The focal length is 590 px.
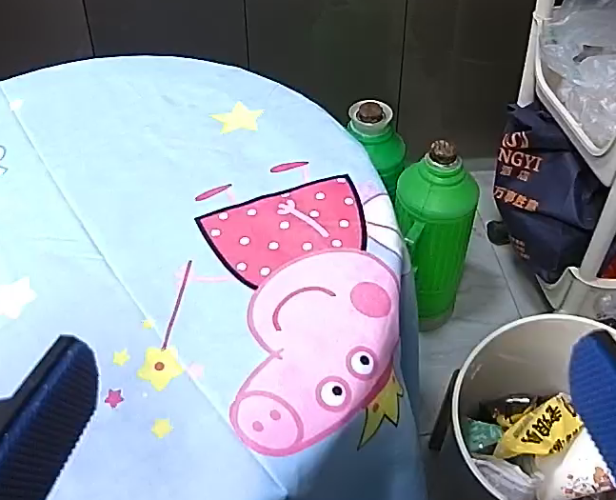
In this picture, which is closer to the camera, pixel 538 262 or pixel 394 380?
pixel 394 380

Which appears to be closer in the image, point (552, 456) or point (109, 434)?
point (109, 434)

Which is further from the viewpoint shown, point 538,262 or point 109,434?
point 538,262

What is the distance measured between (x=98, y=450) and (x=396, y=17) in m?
0.955

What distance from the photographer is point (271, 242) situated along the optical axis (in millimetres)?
431

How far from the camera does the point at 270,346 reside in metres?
0.368

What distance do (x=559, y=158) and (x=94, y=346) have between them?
30.15 inches

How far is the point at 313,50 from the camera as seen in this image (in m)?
1.073

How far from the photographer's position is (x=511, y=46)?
1103 millimetres

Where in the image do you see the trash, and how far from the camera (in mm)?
(532, 434), 454 mm

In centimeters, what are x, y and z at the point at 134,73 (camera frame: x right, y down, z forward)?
(-19.4, -19.1, 60.9)

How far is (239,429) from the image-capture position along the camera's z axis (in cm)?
32.9

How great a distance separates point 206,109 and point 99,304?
0.797ft

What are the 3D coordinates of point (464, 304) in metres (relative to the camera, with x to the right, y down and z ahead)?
(0.300, 0.109, 1.105)

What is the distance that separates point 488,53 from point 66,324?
101.1cm

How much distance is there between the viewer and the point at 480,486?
39.7cm

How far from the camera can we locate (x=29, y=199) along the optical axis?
0.470 m

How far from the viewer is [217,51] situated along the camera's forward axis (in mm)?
1056
